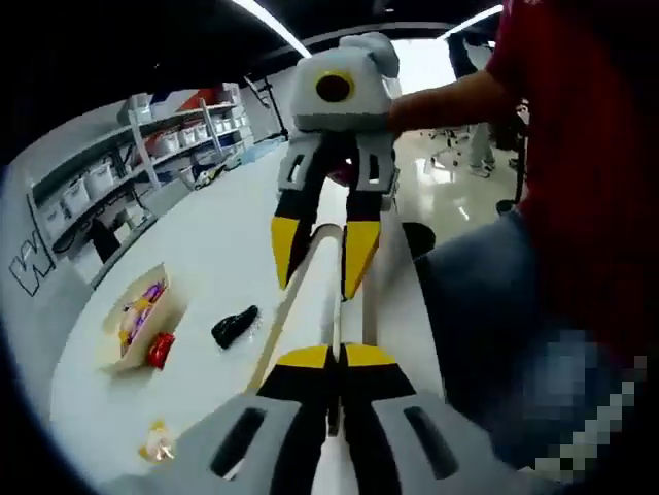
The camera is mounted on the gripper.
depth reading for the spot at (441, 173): 2.2 metres
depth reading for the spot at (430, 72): 3.4 metres
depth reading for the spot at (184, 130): 2.3 metres
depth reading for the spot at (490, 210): 1.4 metres
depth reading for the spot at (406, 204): 1.9 metres
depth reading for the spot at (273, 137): 1.9 metres
